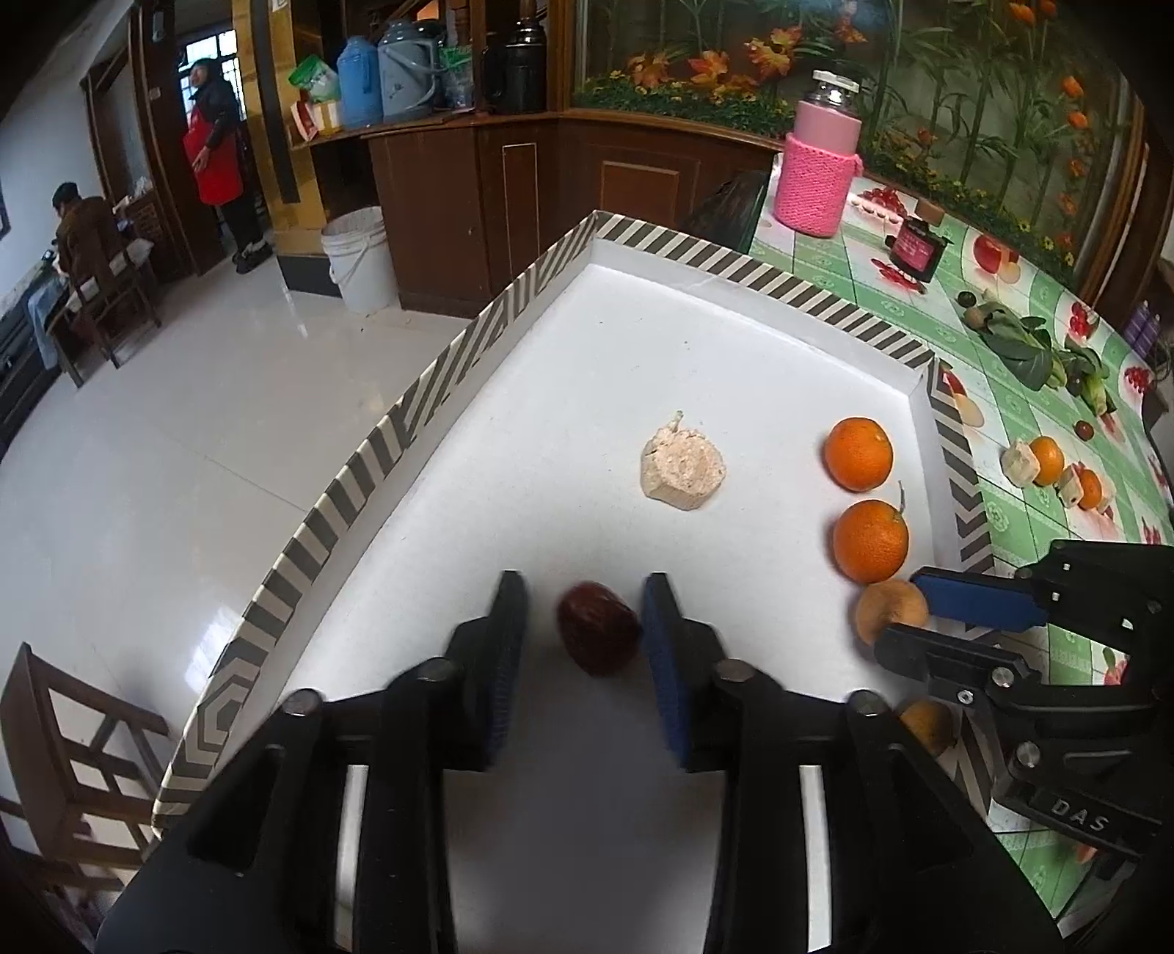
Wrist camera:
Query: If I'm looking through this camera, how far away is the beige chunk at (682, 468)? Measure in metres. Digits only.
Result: 0.15
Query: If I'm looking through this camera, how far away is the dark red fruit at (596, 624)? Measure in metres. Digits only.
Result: 0.12
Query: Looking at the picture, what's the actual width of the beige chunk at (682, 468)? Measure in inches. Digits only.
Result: 1
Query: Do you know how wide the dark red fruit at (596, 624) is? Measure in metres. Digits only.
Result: 0.03
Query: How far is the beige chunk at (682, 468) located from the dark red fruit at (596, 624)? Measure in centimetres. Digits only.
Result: 6
